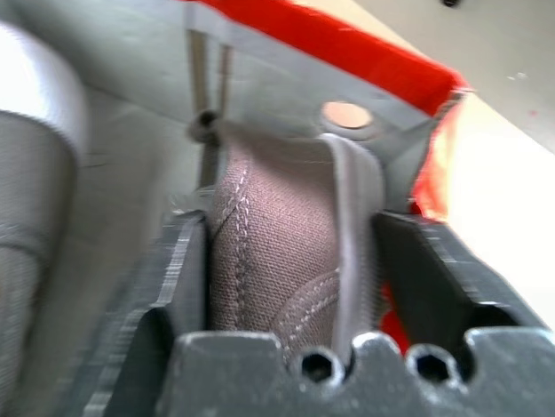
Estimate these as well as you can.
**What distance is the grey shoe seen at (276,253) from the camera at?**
8.7 centimeters

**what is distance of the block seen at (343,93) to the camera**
I can't find the block in this picture.

